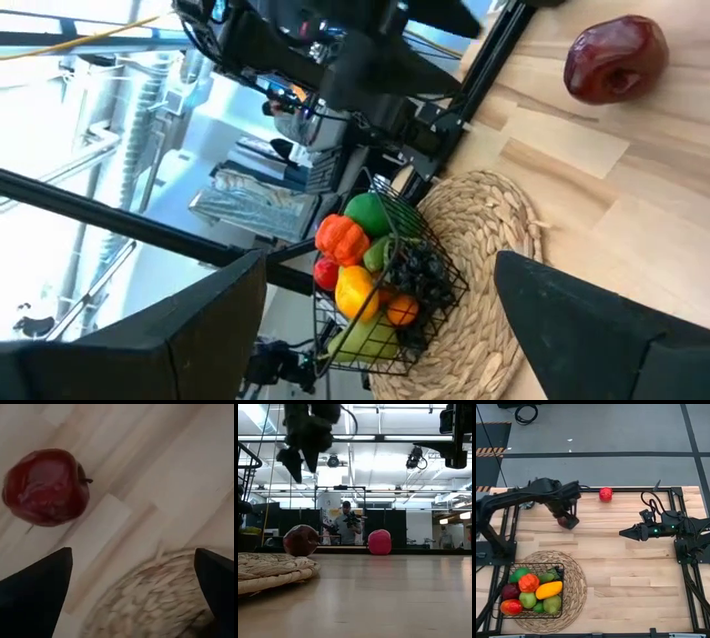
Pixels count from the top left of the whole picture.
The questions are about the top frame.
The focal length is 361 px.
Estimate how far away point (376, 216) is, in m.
0.53
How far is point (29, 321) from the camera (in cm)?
411.4
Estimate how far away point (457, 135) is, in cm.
61.9
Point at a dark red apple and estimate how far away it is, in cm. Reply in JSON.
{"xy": [616, 58], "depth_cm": 30.4}
